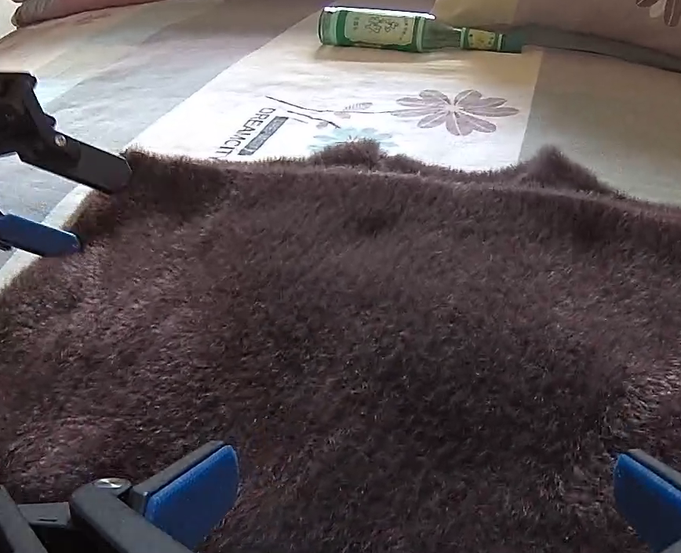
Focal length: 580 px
What's the z-distance of the spot at pixel 483,220 from the camera? Use a full sentence.
The spot at pixel 483,220 sits 315 mm from the camera.
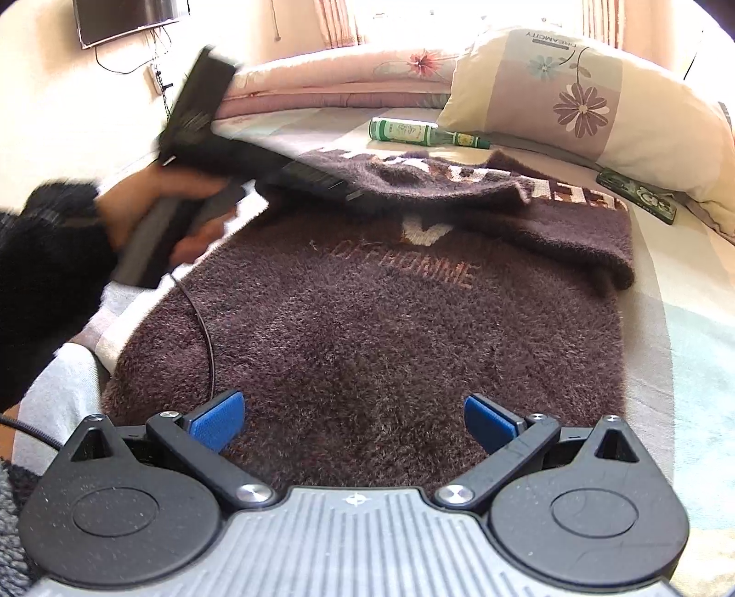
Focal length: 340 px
What's the z-distance of the spot at pixel 404,123 from the camera? Use a full sentence.
The spot at pixel 404,123 sits 631 mm from the camera.
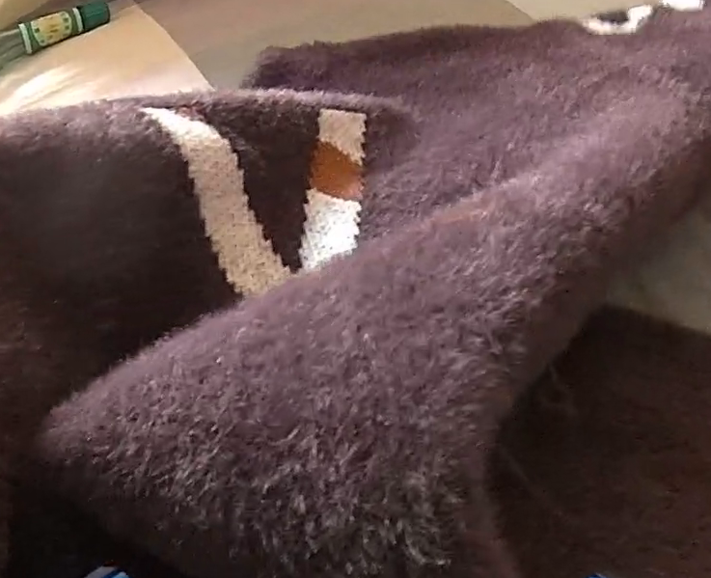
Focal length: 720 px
What's the z-distance of the spot at pixel 443,541 from the camera? Use a full sentence.
The spot at pixel 443,541 sits 157 mm from the camera.
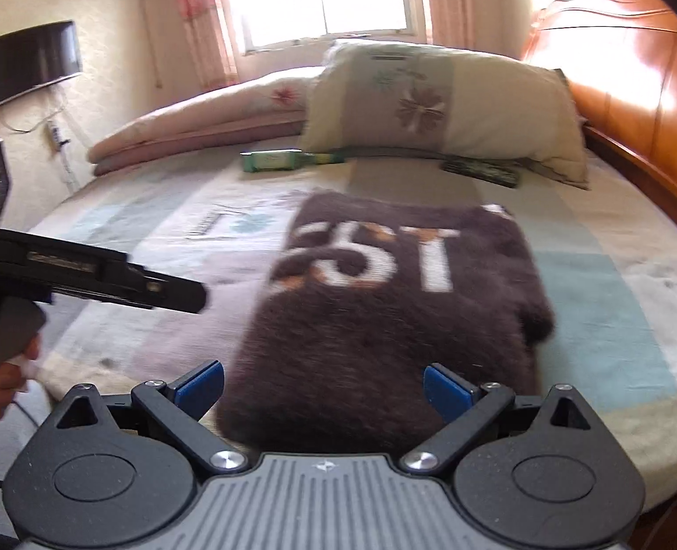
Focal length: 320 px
What's the z-distance of the spot at pixel 405,338 from the camera? Use a full sentence.
The spot at pixel 405,338 sits 229 mm from the camera.
